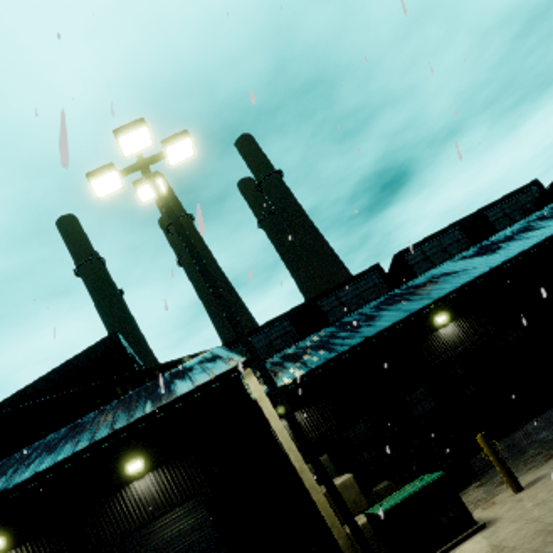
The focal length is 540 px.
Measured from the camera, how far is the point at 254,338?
29.8 meters

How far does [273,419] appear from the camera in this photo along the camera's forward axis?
13.2 m

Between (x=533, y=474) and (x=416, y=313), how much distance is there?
35.6 feet

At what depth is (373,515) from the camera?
8945mm

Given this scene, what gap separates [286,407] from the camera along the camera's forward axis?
10.00 metres

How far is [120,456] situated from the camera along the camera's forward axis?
60.0 feet

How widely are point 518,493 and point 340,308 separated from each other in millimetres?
21399

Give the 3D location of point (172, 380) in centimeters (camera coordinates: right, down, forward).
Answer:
(-330, 338, 1673)

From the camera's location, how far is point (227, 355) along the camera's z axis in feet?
53.0

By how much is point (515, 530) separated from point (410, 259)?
25.5m

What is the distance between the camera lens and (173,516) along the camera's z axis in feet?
58.1

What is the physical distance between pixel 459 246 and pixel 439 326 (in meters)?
7.58

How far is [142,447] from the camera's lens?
18422 millimetres

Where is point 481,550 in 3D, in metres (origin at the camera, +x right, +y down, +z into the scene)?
(2.98, 4.01, 7.49)

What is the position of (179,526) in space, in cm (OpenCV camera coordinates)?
(-333, 861, 1757)

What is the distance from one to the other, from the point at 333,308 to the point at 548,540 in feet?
80.0

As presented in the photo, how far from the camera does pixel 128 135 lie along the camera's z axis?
11159 millimetres
